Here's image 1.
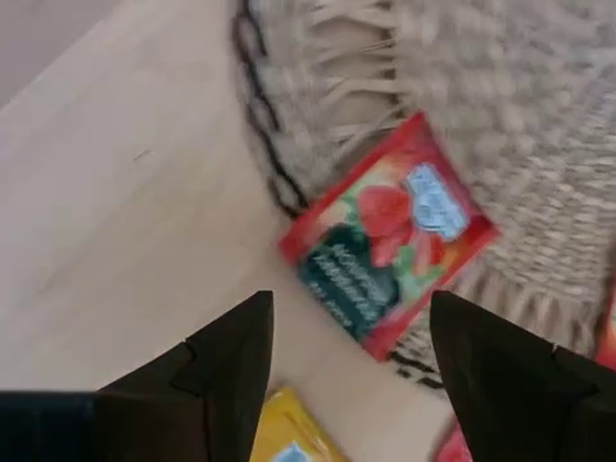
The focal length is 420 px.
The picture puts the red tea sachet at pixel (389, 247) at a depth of 15.6 cm.
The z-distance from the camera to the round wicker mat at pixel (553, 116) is 18.6 cm.
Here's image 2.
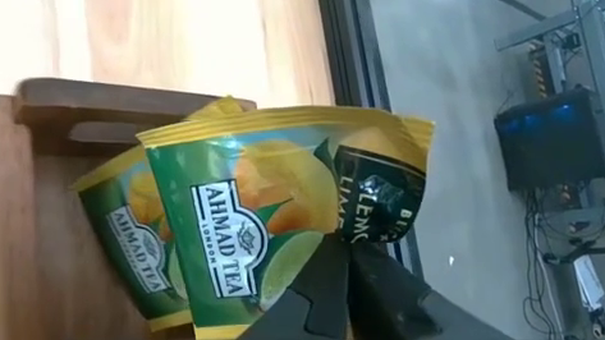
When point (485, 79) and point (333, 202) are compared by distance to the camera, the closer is point (333, 202).
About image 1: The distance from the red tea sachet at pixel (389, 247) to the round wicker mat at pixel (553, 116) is 10.2 cm.
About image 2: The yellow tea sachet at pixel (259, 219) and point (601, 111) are 256.6 cm apart.
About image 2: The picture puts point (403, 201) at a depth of 9.5 cm.
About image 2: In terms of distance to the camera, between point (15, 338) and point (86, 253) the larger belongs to point (86, 253).
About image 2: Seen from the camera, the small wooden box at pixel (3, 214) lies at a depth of 10.5 cm.
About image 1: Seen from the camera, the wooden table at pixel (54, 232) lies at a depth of 12.8 cm.
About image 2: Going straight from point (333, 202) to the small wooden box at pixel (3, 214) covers 8.6 cm.
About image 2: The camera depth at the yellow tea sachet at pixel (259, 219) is 10.8 cm.
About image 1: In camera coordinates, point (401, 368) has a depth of 17.2 cm.
